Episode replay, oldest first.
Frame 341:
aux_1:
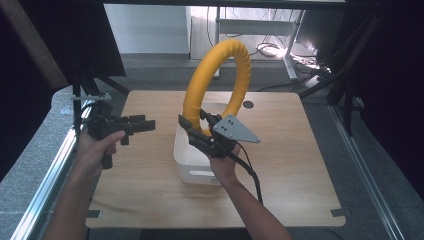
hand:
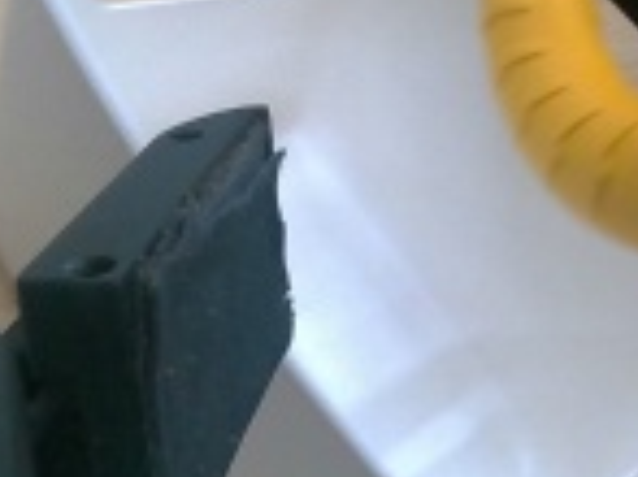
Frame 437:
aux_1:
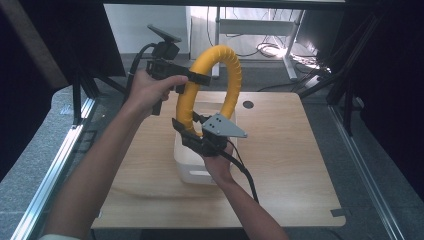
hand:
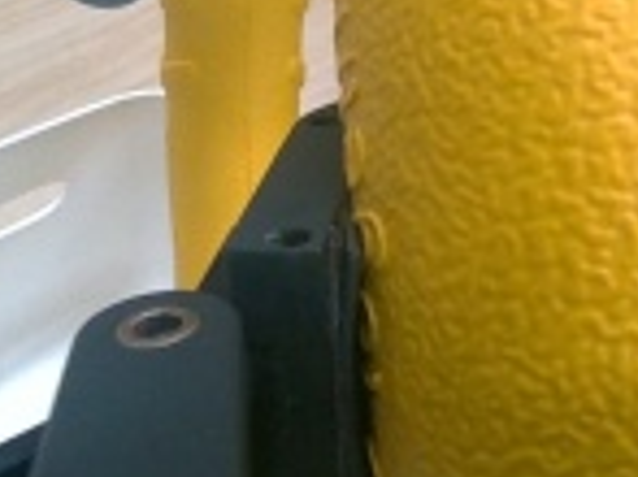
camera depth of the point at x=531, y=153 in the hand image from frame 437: 6.8 cm
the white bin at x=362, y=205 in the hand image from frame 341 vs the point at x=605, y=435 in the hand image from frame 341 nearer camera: the point at x=605, y=435 in the hand image from frame 341
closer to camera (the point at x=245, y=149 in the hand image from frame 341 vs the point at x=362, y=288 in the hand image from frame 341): the point at x=245, y=149 in the hand image from frame 341
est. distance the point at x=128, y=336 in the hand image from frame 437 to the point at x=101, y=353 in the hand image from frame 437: 0.3 cm
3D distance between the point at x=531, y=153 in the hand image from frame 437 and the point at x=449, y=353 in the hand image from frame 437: 1.6 cm
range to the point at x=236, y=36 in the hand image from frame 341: 41.5 cm
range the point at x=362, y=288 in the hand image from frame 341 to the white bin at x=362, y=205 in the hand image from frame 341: 4.3 cm
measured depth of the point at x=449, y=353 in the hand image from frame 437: 7.1 cm
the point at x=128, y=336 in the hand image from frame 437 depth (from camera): 7.9 cm
